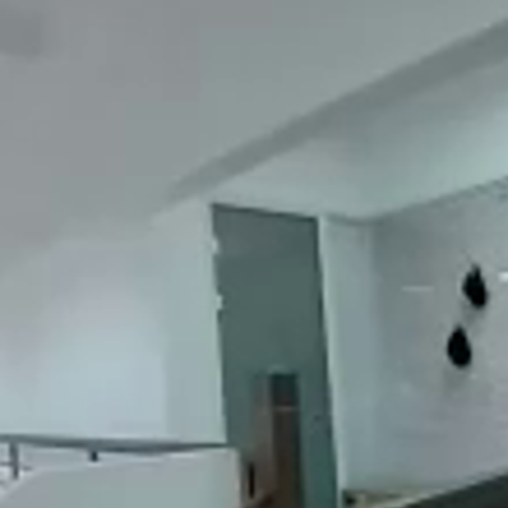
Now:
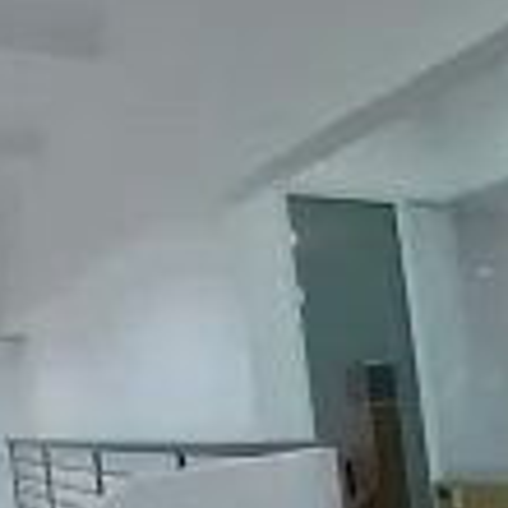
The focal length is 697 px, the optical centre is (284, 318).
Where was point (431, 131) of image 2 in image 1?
[356, 150]
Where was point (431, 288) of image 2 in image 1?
[347, 302]
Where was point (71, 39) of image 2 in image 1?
[12, 36]
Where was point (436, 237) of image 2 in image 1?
[353, 253]
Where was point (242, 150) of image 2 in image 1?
[170, 156]
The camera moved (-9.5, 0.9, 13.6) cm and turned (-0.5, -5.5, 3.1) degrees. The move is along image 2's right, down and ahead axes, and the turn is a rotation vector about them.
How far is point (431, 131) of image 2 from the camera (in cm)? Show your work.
In image 1: (356, 150)
Lens distortion: too large to triangulate
Estimated depth ≈ 456.1 cm
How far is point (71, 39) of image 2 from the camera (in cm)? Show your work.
In image 1: (12, 36)
Lens distortion: too large to triangulate
Estimated depth ≈ 431.8 cm
